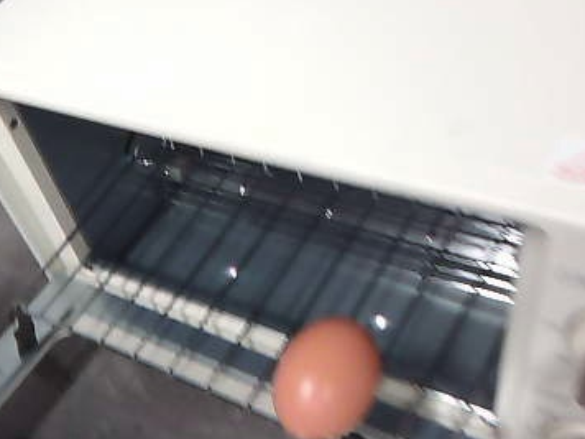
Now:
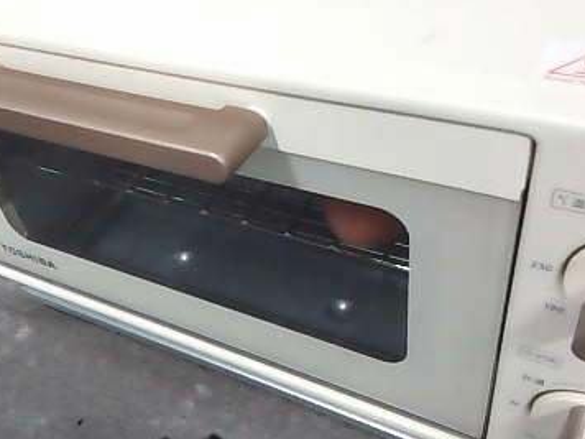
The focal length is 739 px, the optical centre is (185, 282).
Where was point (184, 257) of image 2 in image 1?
[232, 271]
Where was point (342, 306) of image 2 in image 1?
[380, 323]
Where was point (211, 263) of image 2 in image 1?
[255, 278]
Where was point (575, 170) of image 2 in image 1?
[579, 255]
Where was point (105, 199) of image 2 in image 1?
[157, 220]
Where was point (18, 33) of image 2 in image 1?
[91, 109]
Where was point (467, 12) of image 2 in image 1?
[488, 102]
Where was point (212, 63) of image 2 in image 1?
[264, 146]
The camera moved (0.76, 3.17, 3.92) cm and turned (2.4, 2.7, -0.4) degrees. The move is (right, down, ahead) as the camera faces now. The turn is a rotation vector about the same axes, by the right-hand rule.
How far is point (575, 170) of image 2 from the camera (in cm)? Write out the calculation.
Same point in image 1: (579, 255)
Lens distortion: small
With the camera's turn undone = (579, 255) rotated by (-2.4, -2.7, 0.4) degrees = (535, 289)
Disparity in y = 289 - 170 = 119 px
Pixels from centre = 289 - 282 = 7 px
Depth = (focal length × move down - pixels from centre × move ahead) / disparity = (739 × 3.17 - 7 × 3.92) / 119 = (2342.63 - 27.44) / 119 = 2315.19 / 119 = 19.5 cm
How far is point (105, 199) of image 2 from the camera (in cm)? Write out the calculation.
Same point in image 1: (157, 220)
Lens distortion: small
With the camera's turn undone = (157, 220) rotated by (-2.4, -2.7, 0.4) degrees = (122, 251)
Disparity in y = 251 - 199 = 52 px
Pixels from centre = 251 - 282 = -31 px
Depth = (focal length × move down - pixels from centre × move ahead) / disparity = (739 × 3.17 - (-31) × 3.92) / 52 = (2342.63 - (-121.52)) / 52 = 2464.15 / 52 = 47.4 cm
